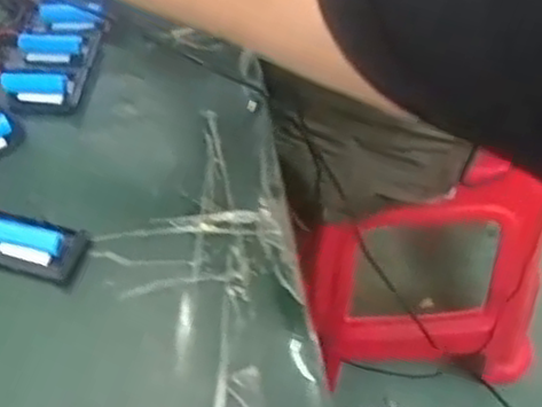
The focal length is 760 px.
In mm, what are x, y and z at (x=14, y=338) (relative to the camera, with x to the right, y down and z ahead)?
(-154, 81, 450)

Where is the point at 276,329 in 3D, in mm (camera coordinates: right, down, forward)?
(3, 74, 451)

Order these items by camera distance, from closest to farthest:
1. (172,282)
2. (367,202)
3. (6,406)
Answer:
(6,406)
(172,282)
(367,202)

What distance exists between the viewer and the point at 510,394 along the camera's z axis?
1160mm

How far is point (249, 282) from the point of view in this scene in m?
0.47

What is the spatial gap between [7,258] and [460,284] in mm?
913

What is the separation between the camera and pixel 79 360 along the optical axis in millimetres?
444

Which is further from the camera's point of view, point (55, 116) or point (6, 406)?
point (55, 116)

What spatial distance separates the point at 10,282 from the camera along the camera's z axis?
1.548 feet

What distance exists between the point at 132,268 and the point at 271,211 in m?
0.10

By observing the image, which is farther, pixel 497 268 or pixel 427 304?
pixel 427 304

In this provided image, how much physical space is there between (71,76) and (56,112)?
39 millimetres

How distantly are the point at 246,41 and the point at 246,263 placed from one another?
15.0cm

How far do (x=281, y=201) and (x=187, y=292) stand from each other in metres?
0.09

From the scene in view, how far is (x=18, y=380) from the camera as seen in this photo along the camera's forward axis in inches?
17.17

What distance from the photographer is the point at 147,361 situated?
1.447 ft

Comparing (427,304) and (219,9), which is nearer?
(219,9)

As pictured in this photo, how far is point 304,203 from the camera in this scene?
78.6 centimetres

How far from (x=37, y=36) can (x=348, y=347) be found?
0.66 m

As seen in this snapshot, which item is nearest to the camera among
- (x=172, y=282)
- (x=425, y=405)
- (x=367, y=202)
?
(x=172, y=282)

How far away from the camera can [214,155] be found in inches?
20.88

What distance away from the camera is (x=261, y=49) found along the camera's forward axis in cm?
38.1

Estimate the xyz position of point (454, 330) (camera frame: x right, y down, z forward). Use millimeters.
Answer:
(252, 175, 1074)
